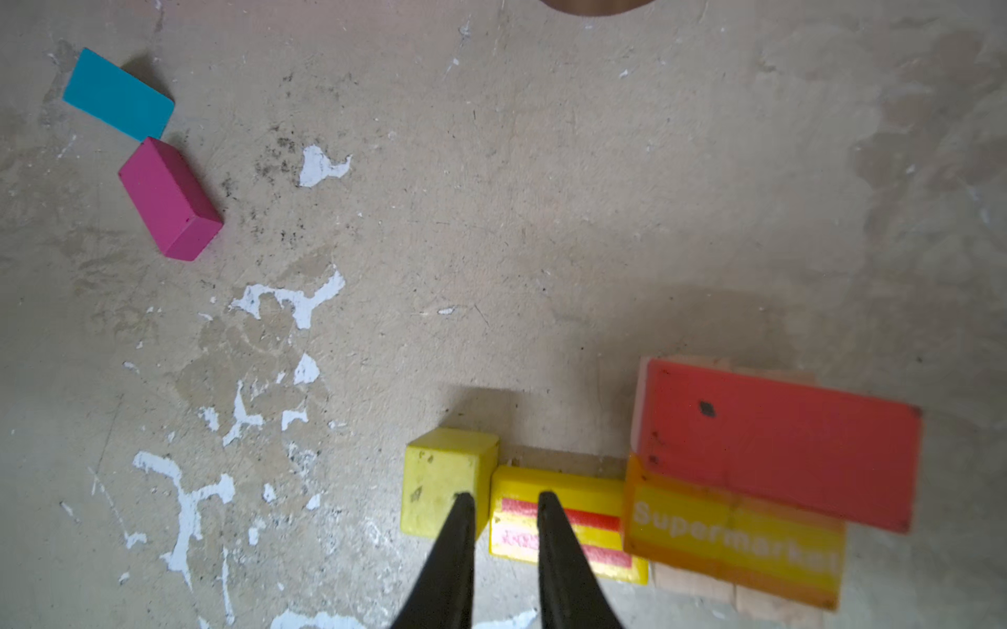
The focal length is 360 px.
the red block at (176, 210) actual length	6.1cm
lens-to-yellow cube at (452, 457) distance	12.7cm
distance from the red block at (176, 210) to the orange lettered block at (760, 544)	27.9cm
